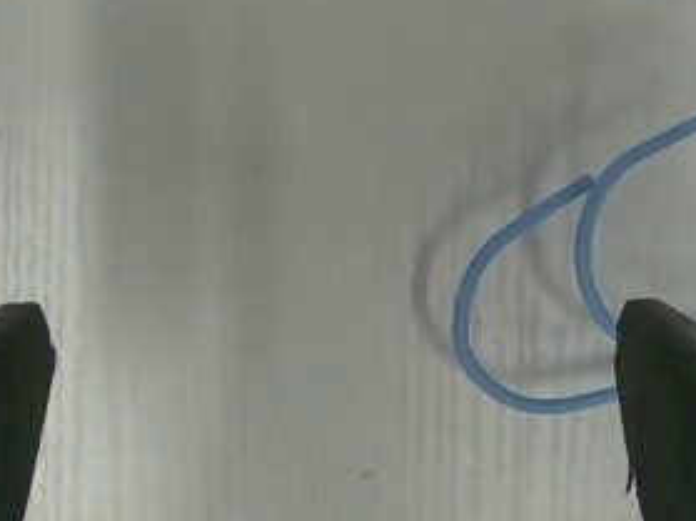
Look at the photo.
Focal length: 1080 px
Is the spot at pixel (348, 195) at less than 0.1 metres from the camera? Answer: no
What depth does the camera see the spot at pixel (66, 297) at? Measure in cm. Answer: 25.8 centimetres
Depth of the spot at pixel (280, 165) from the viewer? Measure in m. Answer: 0.261 metres
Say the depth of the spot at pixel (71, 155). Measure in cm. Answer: 25.5 centimetres
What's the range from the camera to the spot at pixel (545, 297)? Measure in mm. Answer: 274 millimetres
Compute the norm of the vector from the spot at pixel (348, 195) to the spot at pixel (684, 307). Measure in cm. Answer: 9.3 centimetres
